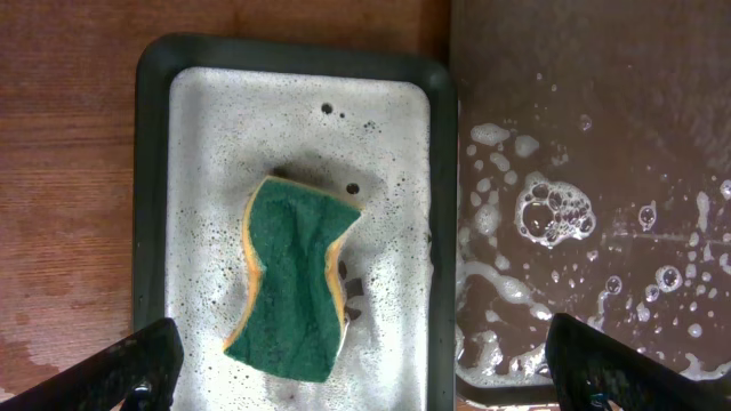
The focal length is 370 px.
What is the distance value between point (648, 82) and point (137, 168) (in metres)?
0.394

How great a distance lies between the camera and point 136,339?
0.080m

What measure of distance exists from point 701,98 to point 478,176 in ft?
0.739

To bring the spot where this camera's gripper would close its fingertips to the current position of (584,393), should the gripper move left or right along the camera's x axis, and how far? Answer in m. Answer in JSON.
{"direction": "right", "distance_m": 0.050}

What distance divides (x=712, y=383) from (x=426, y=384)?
26.0cm

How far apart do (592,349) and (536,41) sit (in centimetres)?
28.3

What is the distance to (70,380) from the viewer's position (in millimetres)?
64

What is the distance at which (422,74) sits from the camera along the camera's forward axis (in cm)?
25.3

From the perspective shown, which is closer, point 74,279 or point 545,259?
point 74,279

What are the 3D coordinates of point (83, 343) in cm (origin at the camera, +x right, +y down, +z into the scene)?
(-17.7, 8.6, 23.0)

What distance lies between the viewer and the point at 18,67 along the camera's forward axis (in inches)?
8.92

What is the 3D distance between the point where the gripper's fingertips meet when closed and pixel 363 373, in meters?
0.181

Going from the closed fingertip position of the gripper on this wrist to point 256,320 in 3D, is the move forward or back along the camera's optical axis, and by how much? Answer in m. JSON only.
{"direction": "forward", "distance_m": 0.129}

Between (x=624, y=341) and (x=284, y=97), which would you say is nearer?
(x=284, y=97)

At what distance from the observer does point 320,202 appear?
0.227 m

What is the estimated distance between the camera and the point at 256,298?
22.6 cm

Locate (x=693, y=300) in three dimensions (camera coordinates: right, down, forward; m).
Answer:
(0.280, 0.081, 0.313)

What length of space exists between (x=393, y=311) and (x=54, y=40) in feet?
0.921

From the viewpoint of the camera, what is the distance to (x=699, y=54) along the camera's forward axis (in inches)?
12.68

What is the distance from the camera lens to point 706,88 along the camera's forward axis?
12.69 inches

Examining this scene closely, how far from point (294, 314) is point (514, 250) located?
0.171 meters

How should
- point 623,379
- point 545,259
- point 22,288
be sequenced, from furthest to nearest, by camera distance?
point 545,259 > point 22,288 > point 623,379

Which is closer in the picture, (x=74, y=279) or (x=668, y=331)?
(x=74, y=279)

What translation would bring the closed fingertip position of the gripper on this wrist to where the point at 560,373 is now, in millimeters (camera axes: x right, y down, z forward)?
(48, 7, -6)

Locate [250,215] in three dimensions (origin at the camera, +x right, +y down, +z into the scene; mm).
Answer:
(-68, 5, 220)

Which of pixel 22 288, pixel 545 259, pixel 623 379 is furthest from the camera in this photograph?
pixel 545 259

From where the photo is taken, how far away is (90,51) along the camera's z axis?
234mm
